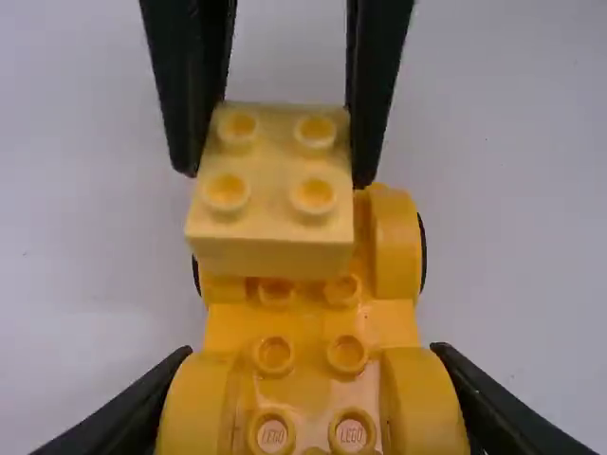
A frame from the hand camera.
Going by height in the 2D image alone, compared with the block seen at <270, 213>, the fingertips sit lower.
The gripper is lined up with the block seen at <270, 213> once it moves 0.009 m to the left and 0.043 m up.
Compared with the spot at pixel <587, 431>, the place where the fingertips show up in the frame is higher.
